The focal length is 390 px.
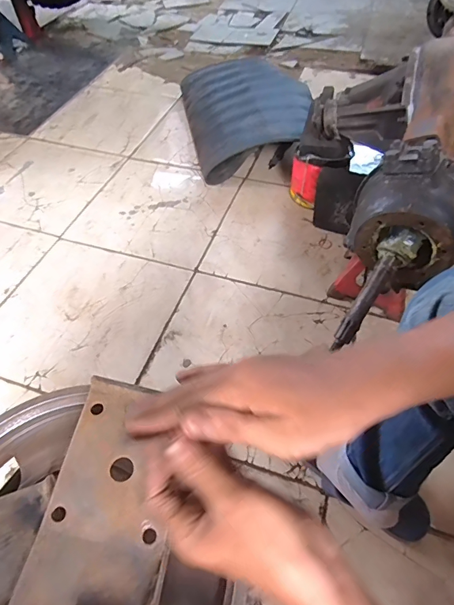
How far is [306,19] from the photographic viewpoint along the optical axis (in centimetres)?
196.7

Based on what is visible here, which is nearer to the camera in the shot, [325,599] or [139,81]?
[325,599]

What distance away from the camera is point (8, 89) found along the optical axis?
1611 millimetres

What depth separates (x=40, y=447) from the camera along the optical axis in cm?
42.0

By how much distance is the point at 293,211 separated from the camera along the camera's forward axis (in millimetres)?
1129

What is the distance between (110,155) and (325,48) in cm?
114.5

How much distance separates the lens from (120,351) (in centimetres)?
84.9

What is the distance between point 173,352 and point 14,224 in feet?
2.09

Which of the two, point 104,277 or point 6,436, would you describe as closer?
point 6,436

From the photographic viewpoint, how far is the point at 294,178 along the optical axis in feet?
3.65

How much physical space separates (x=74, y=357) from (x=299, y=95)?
103.3 centimetres

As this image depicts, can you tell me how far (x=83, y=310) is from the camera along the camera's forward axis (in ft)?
3.04

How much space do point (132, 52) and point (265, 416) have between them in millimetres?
2010

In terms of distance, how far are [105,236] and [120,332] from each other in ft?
1.07

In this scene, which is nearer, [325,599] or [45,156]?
[325,599]

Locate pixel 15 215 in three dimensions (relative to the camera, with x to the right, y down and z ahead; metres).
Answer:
(-0.607, -0.251, 1.134)

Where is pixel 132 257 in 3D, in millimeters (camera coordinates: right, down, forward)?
(-246, -118, 1031)

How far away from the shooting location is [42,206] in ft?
3.79

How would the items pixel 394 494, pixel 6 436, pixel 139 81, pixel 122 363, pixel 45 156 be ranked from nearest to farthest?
pixel 6 436 → pixel 394 494 → pixel 122 363 → pixel 45 156 → pixel 139 81

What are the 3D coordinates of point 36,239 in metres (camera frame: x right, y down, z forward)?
(-0.522, -0.173, 1.079)

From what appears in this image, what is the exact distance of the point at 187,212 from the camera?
1134 mm

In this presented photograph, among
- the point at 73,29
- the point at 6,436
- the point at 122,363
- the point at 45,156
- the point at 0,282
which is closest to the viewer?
the point at 6,436

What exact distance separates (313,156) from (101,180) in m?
0.65
